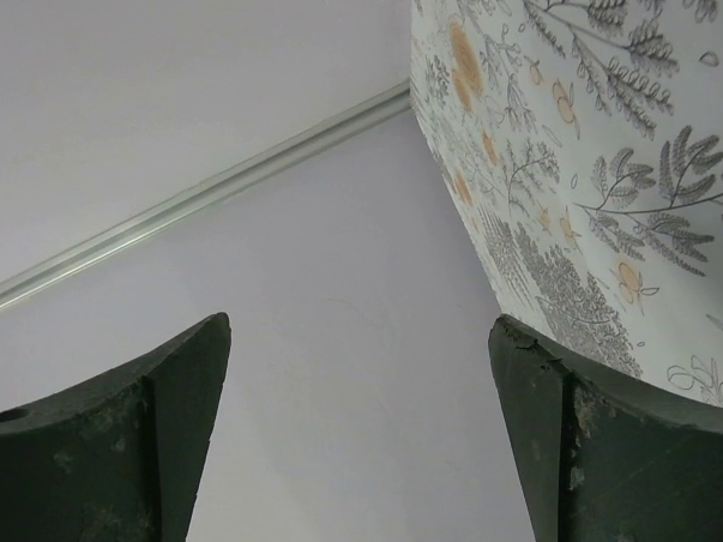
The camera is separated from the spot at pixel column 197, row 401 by 12 cm.
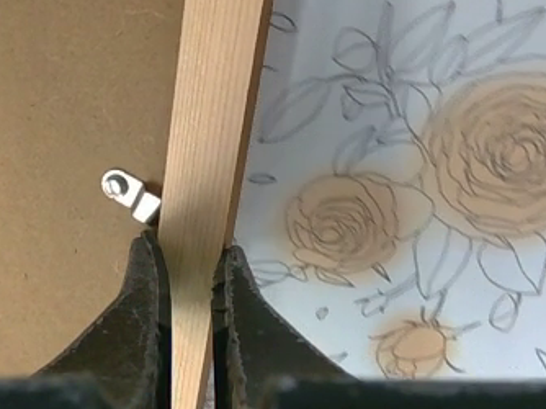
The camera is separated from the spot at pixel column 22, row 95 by 14 cm.
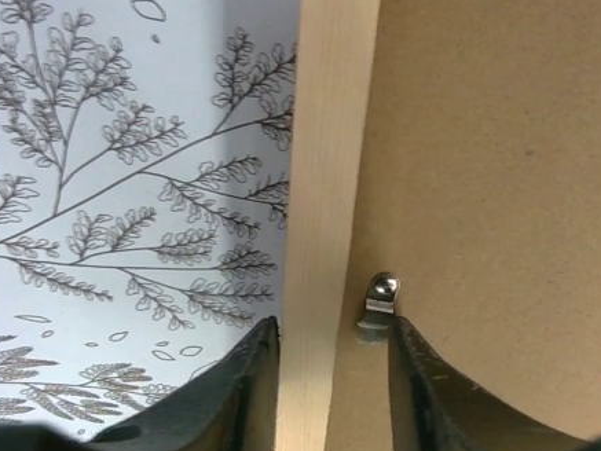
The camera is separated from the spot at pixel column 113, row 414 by 18 cm.
